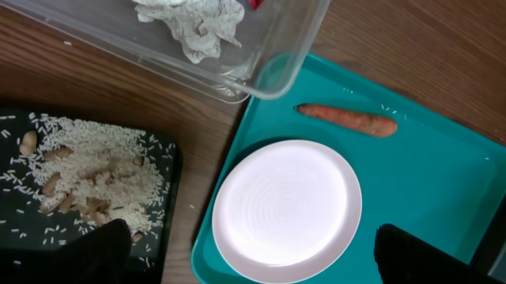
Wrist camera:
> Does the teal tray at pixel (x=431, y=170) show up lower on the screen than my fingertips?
No
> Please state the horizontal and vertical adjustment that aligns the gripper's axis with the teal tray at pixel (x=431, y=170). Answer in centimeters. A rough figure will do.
Right by 25 cm / down by 12 cm
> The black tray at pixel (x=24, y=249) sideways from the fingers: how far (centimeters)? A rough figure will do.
Left by 24 cm
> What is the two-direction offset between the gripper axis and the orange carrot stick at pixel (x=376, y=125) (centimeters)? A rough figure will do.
Right by 14 cm / down by 4 cm
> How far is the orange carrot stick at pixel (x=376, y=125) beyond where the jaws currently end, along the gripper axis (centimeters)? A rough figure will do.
~21 cm
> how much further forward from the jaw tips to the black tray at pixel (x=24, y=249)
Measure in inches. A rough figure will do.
~5 in
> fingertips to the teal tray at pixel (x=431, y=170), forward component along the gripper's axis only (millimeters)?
~236 mm
